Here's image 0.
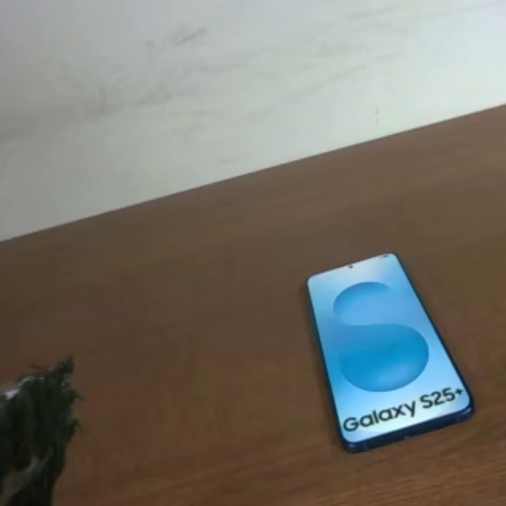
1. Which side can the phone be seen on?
right
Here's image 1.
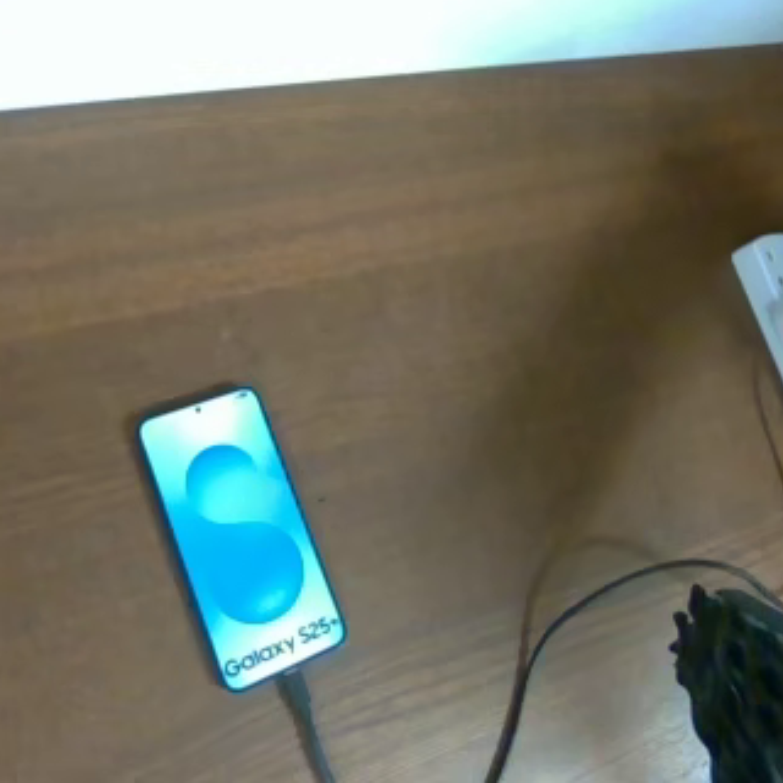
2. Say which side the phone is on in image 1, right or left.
left
